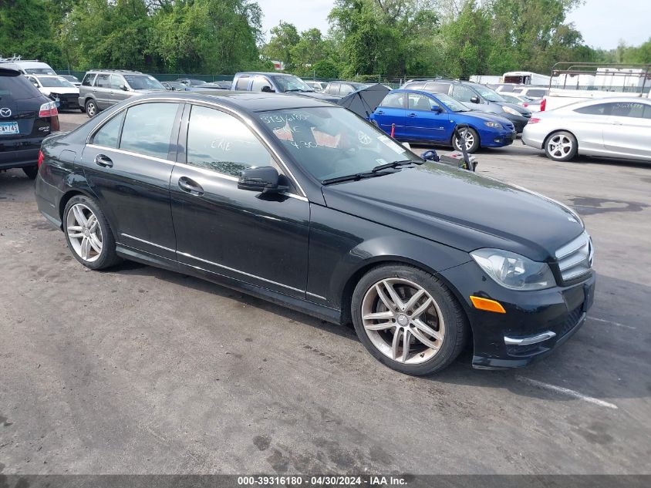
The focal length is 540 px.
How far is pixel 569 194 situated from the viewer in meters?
8.93

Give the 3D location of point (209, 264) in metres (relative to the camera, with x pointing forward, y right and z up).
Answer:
(4.20, -0.90, -0.16)

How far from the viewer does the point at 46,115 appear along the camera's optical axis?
8152 millimetres

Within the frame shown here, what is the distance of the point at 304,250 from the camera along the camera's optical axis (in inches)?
144

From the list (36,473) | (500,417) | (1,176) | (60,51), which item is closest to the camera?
(36,473)

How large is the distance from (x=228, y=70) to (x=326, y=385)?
5006 centimetres

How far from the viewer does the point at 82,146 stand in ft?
16.4

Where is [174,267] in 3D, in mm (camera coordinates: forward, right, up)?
(4474, -1248, -198)

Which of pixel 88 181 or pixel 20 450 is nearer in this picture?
pixel 20 450

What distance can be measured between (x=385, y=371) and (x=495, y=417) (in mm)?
750

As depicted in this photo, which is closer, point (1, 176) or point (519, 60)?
point (1, 176)

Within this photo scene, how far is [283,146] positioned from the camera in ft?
12.7

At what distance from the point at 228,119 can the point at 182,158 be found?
50cm

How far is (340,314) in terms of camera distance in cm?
366

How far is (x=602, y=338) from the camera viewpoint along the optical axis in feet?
13.1

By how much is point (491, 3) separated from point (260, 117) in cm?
8042

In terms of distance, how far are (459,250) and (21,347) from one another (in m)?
3.04

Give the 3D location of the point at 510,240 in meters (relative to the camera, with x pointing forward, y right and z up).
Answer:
(3.22, 1.10, 0.02)

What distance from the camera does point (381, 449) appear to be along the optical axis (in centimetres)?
279

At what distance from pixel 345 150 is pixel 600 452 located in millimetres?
2650

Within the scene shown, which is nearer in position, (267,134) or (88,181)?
(267,134)

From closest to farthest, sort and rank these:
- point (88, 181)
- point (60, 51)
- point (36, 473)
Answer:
point (36, 473)
point (88, 181)
point (60, 51)

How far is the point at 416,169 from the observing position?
442 centimetres
